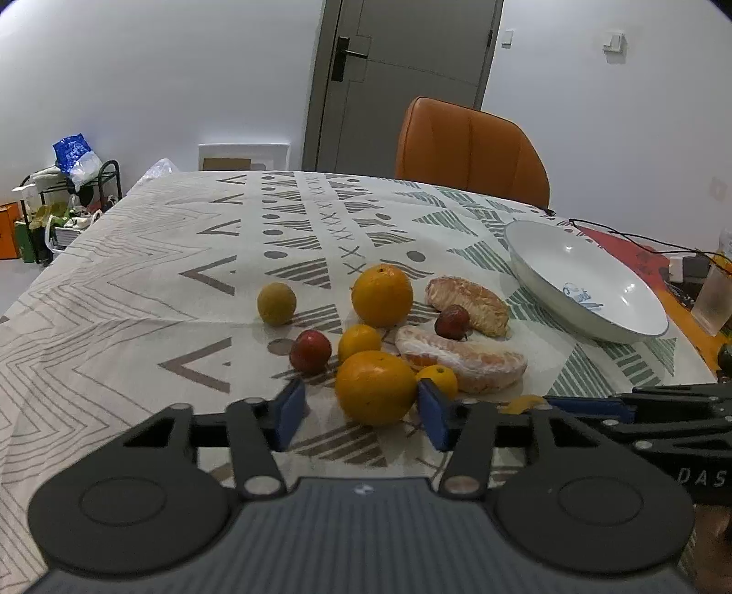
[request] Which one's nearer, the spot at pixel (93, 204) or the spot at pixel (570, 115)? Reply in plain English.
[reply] Closer: the spot at pixel (570, 115)
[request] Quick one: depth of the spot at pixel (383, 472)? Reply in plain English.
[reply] It's roughly 14.2cm from the lens.
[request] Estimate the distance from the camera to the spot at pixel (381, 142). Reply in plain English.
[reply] Estimated at 158.6cm.
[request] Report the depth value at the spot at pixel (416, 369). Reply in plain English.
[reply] The depth is 19.6cm.
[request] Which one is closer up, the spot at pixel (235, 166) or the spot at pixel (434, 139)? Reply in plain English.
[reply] The spot at pixel (434, 139), I think.
